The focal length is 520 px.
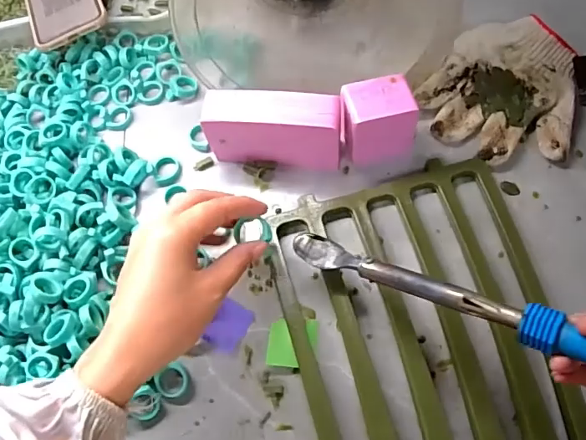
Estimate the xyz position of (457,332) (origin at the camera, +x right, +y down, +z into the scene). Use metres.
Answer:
(0.125, 0.080, 0.366)

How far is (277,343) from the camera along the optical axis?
387 millimetres

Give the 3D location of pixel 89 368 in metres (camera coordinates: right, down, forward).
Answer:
(-0.119, 0.086, 0.277)

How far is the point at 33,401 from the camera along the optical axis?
0.846 ft

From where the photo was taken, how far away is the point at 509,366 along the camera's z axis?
34.5 cm

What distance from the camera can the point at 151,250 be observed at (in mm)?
306

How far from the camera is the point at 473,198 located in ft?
1.407

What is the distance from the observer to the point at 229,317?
40.3 cm

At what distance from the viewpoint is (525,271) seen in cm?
38.3

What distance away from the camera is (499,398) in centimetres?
35.2

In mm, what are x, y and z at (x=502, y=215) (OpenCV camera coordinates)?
(174, -7, 404)

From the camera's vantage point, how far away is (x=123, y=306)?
296 millimetres
